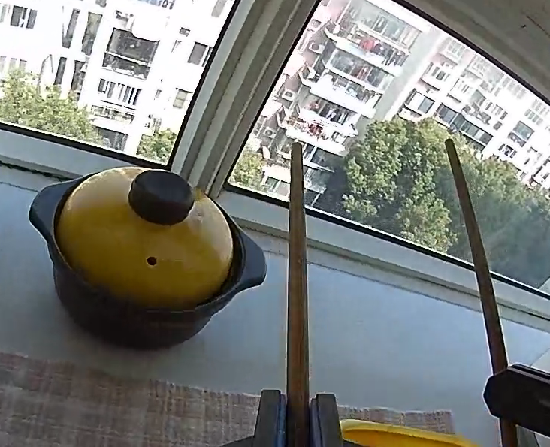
the spot at pixel (335,113) observed depth: 50.6 centimeters
the spot at pixel (299,376) observed depth: 12.1 centimeters
the spot at pixel (400,185) observed depth: 58.1 centimeters
